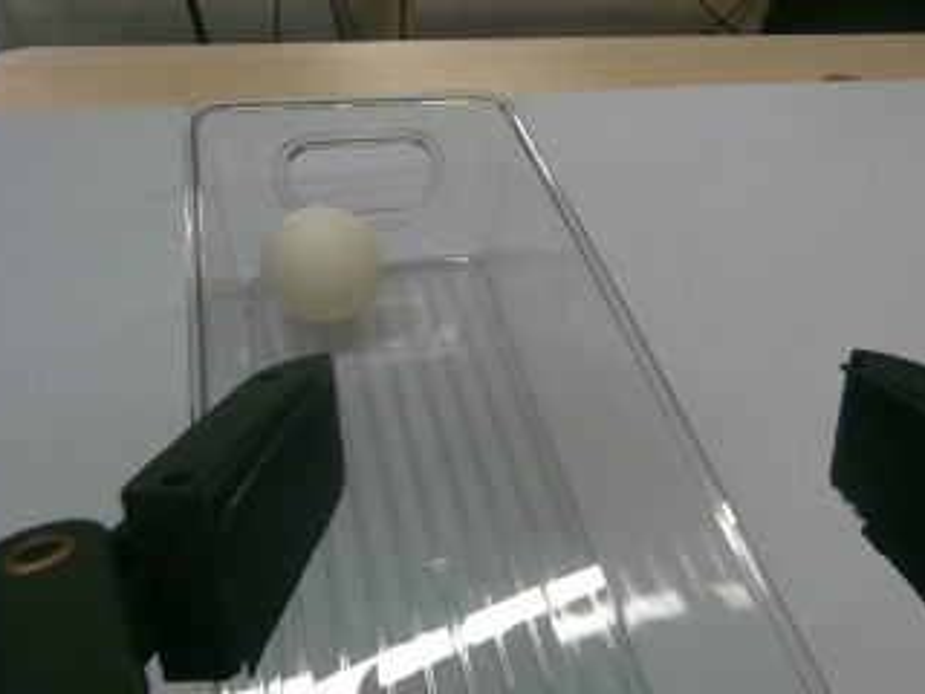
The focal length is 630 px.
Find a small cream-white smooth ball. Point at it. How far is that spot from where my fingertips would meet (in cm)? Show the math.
Where the fingertips would meet: at (580, 388), depth ≈ 11.4 cm
Small cream-white smooth ball: at (319, 253), depth ≈ 21.5 cm
Ahead = object depth - fingertip depth = 21.5 - 11.4 = 10.1 cm
Right of the fingertips ≈ -8.1 cm
Down from the fingertips ≈ -4.0 cm
Straight-line distance = √(ahead² + right² + down²) = √(10.1² + (-8.1)² + (-4.0)²) = 13.6 cm
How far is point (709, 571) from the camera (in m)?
0.197
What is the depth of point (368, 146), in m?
0.214
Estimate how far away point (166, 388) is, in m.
0.208
